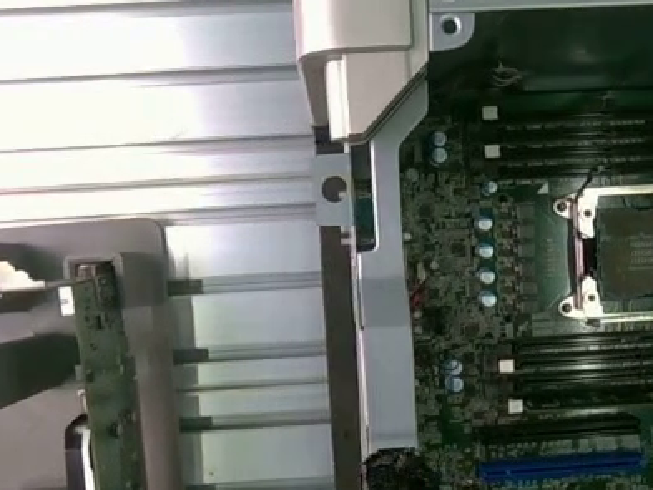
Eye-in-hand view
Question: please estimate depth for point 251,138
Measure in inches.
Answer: I'd say 15.0 in.

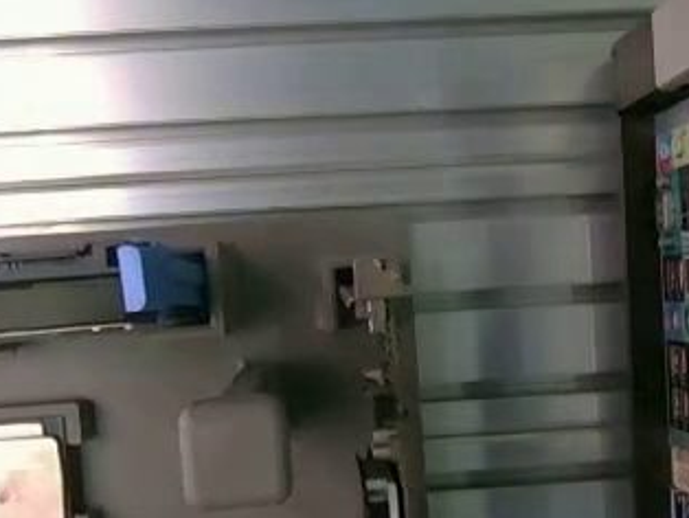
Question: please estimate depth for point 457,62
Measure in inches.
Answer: I'd say 15.1 in.

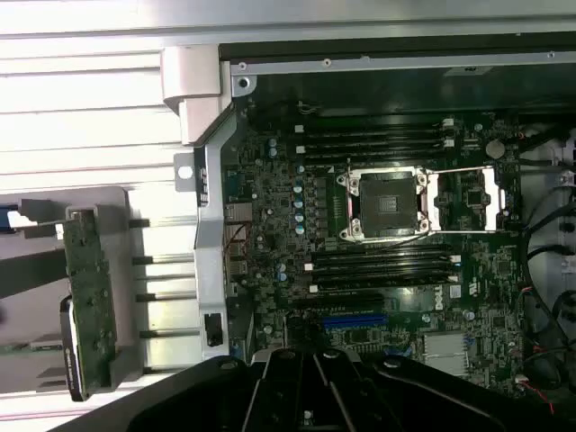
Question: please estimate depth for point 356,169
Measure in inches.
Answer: I'd say 14.1 in.

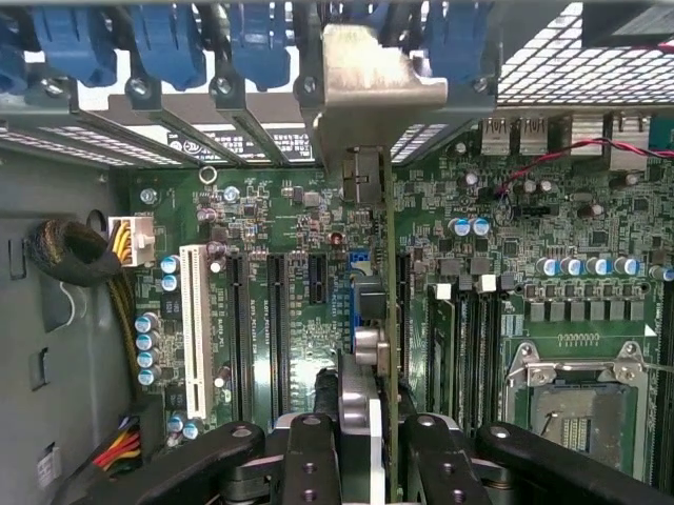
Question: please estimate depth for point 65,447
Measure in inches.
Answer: I'd say 6.6 in.

